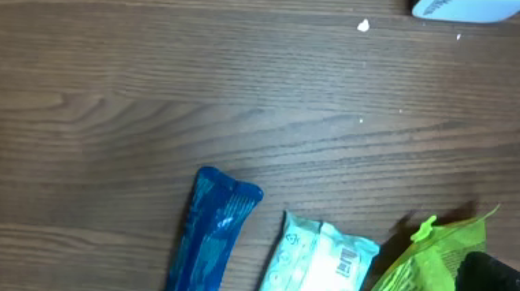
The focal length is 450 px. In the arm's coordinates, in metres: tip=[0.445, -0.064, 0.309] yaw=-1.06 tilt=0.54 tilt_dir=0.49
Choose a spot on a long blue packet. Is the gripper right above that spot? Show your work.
Long blue packet: at (227, 198)
Going straight down, the gripper lands at: (209, 188)
Gap right in the picture ≈ 0.015 m
Gap up in the picture ≈ -0.008 m
Picture right, in the arm's axes = (cos(yaw), sin(yaw)) = (cos(-1.06), sin(-1.06)) = (0.489, -0.872)
Picture up, in the arm's axes = (-sin(yaw), cos(yaw)) = (0.872, 0.489)
Move = gap right * picture right + gap up * picture up = 0.015 * (0.489, -0.872) + (-0.008) * (0.872, 0.489) = (0.000, -0.017) m
New position = tip + move = (0.445, -0.064) + (0.000, -0.017) = (0.445, -0.081) m
Distance to move = sqrt(0.000^2 + (-0.017)^2) = 0.017 m
Lined up (within 0.02 m)? 0.017 < 0.02, so yes
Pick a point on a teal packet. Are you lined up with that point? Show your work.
Teal packet: at (320, 261)
Going straight down, the gripper lands at: (209, 188)
Gap right in the picture ≈ 0.094 m
Gap up in the picture ≈ -0.059 m
Picture right, in the arm's axes = (cos(yaw), sin(yaw)) = (cos(-1.06), sin(-1.06)) = (0.489, -0.872)
Picture up, in the arm's axes = (-sin(yaw), cos(yaw)) = (0.872, 0.489)
Move = gap right * picture right + gap up * picture up = 0.094 * (0.489, -0.872) + (-0.059) * (0.872, 0.489) = (-0.005, -0.111) m
New position = tip + move = (0.445, -0.064) + (-0.005, -0.111) = (0.440, -0.175) m
Distance to move = sqrt((-0.005)^2 + (-0.111)^2) = 0.111 m
Lined up (within 0.02 m)? 0.111 >= 0.02, so no
